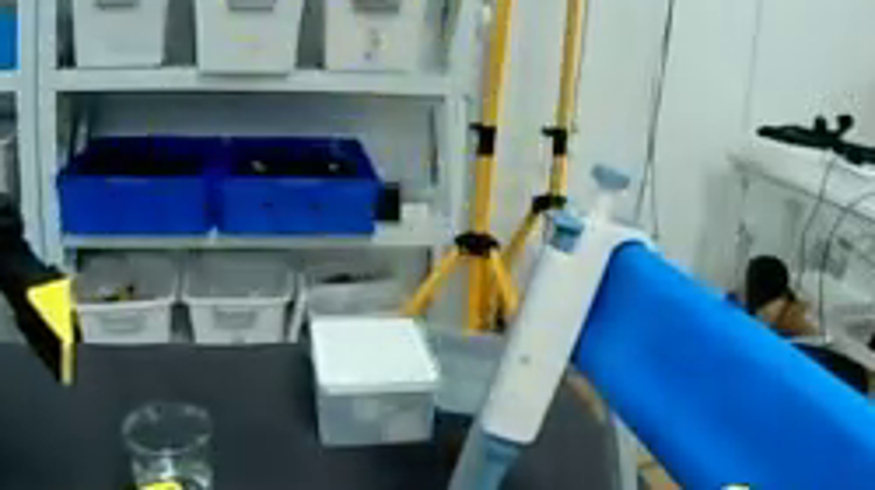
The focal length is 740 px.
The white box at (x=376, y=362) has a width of 10 cm.
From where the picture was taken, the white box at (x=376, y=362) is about 65 cm away.
